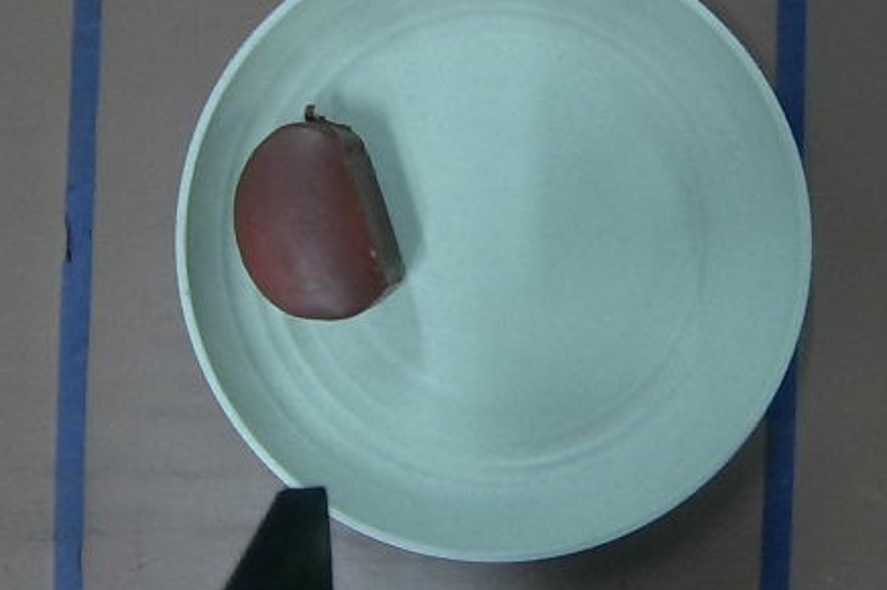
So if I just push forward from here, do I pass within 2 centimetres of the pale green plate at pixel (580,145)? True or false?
false
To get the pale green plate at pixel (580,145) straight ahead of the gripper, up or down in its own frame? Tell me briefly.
It's up in the gripper's frame.
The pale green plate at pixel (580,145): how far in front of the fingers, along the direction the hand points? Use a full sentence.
Along the gripper's pointing direction, the pale green plate at pixel (580,145) lies ahead of the fingertips by 16.4 centimetres.
